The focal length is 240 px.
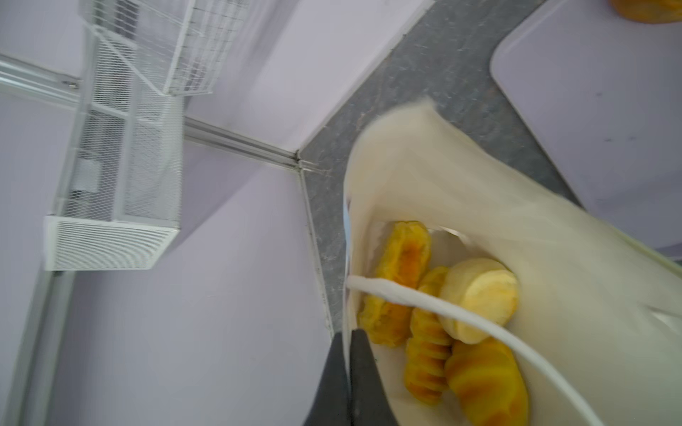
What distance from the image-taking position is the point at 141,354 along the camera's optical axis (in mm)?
340

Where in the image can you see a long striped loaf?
(402, 272)

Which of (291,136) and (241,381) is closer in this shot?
(241,381)

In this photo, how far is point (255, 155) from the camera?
60.3cm

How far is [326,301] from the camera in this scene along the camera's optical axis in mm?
502

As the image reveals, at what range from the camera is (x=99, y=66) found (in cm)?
30.4

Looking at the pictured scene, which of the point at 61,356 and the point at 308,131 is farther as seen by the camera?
the point at 308,131

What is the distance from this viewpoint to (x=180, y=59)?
250 mm

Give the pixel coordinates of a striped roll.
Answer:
[487, 387]

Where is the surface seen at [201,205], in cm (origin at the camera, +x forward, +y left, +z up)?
(48.1, 28.9, 0.9)

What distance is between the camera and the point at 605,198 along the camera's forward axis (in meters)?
0.230

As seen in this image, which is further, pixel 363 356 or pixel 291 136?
pixel 291 136

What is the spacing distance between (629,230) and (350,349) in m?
0.291

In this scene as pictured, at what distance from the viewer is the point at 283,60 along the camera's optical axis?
45.2cm

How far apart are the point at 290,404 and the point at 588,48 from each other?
636 millimetres

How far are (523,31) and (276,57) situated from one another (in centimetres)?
38.1

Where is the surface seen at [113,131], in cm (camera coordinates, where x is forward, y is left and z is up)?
(28.2, 27.5, 8.7)

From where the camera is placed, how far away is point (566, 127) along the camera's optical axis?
0.839 ft

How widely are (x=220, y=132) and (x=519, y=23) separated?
1.841ft
